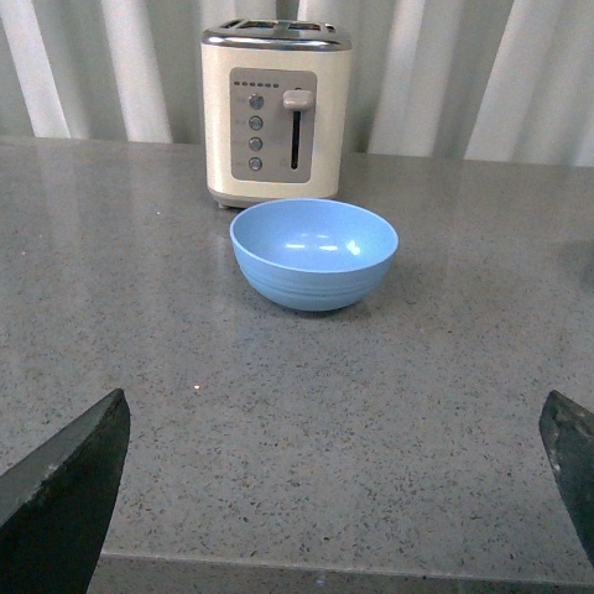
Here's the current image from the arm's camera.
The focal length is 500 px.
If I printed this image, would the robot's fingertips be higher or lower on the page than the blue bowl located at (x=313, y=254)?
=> lower
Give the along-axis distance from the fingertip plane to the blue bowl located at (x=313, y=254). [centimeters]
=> 33.4 cm
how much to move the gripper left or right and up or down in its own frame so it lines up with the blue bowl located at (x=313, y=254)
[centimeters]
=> right by 1.9 cm, down by 11.6 cm
